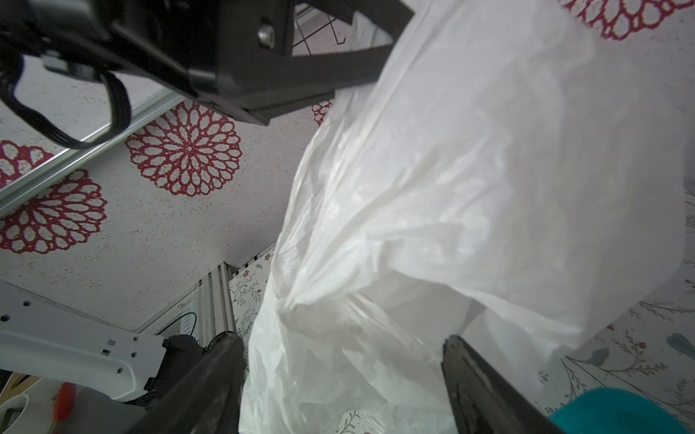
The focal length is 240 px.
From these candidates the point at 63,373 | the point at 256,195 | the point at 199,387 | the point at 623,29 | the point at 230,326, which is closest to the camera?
the point at 199,387

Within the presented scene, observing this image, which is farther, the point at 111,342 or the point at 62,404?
the point at 62,404

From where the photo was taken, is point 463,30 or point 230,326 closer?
point 463,30

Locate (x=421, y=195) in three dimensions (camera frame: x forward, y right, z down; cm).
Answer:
(8.1, 2.5, -0.5)

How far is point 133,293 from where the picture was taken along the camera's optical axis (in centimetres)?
59.4

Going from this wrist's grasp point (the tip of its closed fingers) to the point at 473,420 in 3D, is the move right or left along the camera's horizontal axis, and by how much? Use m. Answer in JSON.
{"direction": "right", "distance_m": 0.042}

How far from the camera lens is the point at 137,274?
22.78 inches

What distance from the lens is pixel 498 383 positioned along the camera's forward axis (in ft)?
0.219

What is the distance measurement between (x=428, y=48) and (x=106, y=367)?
43.3 centimetres

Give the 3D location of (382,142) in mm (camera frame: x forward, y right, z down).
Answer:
(85, 13, -22)

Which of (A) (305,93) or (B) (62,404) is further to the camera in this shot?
(B) (62,404)

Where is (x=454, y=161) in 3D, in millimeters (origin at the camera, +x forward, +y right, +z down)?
(77, 35, -15)

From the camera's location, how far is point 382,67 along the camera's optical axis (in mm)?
90

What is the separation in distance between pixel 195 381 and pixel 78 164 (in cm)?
56.7

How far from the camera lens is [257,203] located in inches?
25.07

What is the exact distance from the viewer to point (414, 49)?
0.270 ft

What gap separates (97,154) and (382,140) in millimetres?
576

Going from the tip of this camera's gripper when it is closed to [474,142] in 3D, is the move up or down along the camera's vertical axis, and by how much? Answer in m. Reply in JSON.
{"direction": "up", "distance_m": 0.070}

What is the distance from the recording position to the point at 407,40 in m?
0.083

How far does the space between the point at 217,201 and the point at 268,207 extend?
0.122m

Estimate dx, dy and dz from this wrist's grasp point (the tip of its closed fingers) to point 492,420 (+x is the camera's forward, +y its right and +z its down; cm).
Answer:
(-2.9, 4.1, 0.2)

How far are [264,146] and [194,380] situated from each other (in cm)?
56.7

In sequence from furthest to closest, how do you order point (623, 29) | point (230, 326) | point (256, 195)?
point (256, 195)
point (230, 326)
point (623, 29)

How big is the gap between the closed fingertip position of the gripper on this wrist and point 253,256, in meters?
0.665

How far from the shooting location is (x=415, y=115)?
0.082 metres

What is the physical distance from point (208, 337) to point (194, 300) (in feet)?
0.470

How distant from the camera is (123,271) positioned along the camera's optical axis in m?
0.561
